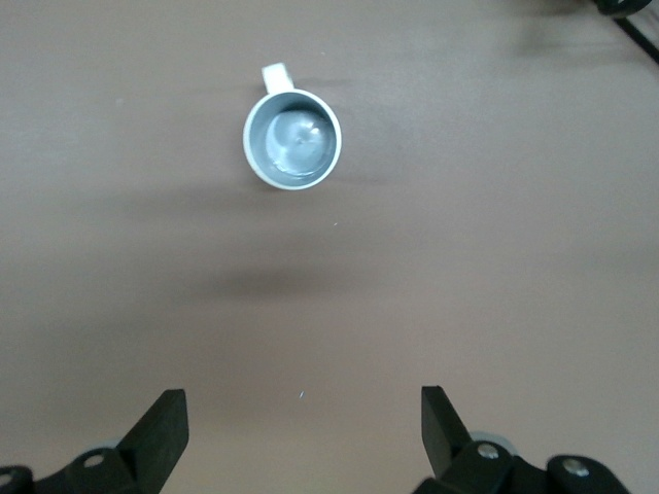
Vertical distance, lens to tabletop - 44.5 centimeters
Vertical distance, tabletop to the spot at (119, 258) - 0.0 centimeters
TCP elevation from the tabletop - 30.2 centimeters
